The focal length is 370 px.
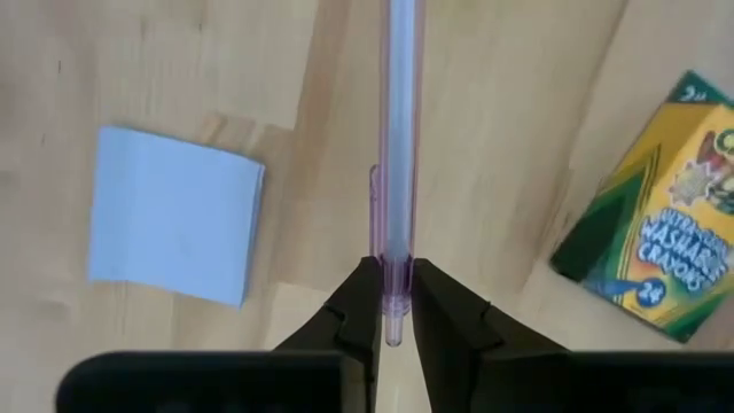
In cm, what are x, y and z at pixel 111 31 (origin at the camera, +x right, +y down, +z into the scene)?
(-11.0, -7.6, 15.9)

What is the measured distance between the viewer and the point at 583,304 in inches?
8.10

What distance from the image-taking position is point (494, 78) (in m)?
0.173

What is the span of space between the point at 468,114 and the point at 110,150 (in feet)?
0.546

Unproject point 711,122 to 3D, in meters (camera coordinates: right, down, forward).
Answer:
(0.151, -0.037, 0.160)

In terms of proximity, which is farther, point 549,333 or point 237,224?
point 549,333

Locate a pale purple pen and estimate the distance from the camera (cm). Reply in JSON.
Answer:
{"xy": [396, 138], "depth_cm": 8.0}

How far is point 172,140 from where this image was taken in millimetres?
170

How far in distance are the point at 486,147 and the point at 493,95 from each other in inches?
0.95

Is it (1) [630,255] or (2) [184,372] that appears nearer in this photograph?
(2) [184,372]

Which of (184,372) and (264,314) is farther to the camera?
(264,314)

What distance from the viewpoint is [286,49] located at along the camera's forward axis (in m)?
0.165

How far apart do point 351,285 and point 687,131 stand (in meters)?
0.175

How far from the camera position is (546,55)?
0.171m

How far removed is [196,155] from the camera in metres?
0.172

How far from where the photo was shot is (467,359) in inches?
2.52

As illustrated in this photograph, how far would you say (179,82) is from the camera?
0.544 feet

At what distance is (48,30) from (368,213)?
0.161 m
